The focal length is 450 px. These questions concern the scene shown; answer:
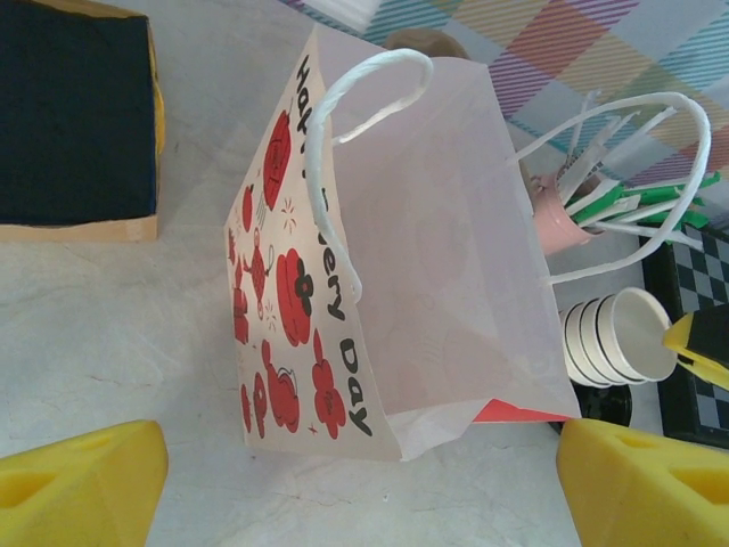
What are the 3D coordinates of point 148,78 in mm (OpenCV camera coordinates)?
(-193, -182, 409)

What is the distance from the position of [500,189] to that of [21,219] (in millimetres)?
343

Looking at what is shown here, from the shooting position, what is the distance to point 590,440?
0.267 feet

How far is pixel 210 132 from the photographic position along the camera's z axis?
47.1cm

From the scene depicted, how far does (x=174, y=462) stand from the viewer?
369mm

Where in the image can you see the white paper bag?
(387, 262)

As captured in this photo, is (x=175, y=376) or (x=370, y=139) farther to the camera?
(x=175, y=376)

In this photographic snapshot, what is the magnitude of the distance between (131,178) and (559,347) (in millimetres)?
348

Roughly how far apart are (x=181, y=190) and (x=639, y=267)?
2.250ft

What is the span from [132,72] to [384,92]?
0.274 meters

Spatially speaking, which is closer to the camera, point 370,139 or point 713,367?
point 370,139

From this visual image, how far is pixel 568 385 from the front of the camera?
0.728 feet

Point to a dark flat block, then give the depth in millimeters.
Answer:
(74,114), 377 millimeters

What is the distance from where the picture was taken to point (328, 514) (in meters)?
0.406

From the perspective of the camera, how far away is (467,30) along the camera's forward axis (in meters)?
0.585

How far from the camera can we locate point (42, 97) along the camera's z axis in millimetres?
370

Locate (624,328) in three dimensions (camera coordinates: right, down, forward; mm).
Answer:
(264, 53, 439)

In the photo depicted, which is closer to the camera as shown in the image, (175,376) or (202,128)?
(175,376)

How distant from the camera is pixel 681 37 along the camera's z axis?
54.7 cm
